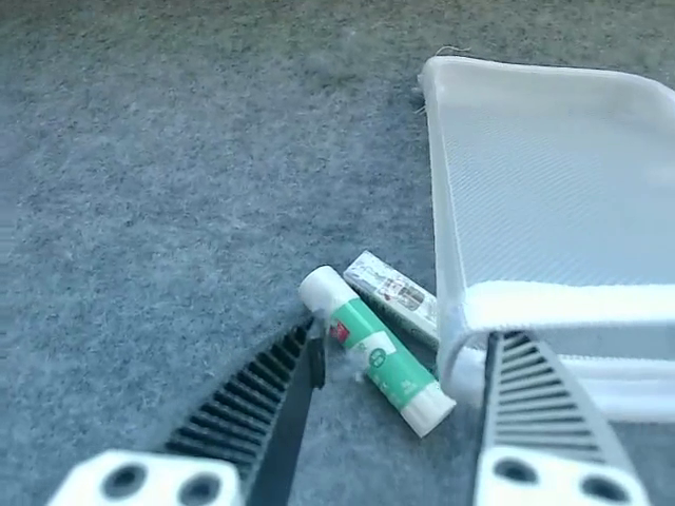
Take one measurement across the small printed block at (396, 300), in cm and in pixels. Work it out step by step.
Physical size ≈ 2.1 cm
Edge pixels: (386, 316), (410, 280)
Size in the image = √((410 − 386)² + (316 − 280)²) = 43 px
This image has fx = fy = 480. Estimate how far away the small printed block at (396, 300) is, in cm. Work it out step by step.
Depth = focal length × physical size / size in the image = 480 × 2.1 / 43 = 23.4 cm
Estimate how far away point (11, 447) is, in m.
0.209
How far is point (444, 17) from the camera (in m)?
0.375
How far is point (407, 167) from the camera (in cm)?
28.7
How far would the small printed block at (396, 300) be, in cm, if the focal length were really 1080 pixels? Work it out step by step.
Depth = focal length × physical size / size in the image = 1080 × 2.1 / 43 = 52.7 cm
